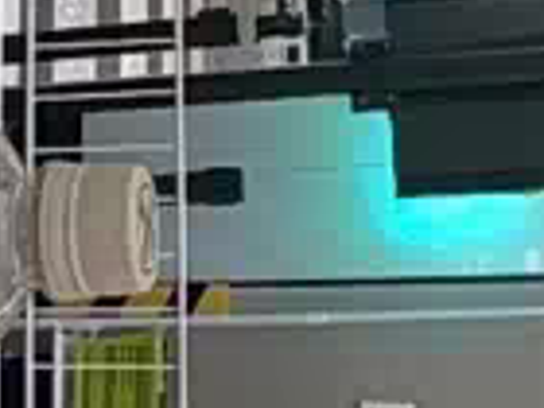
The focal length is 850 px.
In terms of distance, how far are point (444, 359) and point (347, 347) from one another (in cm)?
21.6

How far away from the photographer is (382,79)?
1.311 metres

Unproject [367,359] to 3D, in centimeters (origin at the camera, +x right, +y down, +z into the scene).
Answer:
(21.2, 35.8, 195.0)

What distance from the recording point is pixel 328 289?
2023 mm

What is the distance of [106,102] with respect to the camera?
4.540ft

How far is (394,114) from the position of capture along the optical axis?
137.9 centimetres

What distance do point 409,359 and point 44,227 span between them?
6.019 feet

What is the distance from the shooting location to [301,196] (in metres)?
2.078

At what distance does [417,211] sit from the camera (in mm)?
2039

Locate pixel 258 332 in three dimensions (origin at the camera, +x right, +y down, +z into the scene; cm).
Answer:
(-3.7, 30.4, 198.6)

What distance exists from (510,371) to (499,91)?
0.790 metres

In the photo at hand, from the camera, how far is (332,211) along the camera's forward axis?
6.755 ft

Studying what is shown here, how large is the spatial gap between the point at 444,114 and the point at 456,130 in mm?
31

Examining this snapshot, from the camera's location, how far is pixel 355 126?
6.935 feet

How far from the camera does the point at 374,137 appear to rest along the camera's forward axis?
2.097m

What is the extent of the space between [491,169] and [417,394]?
0.733 m

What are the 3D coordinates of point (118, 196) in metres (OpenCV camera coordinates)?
(-0.033, -0.002, 0.178)
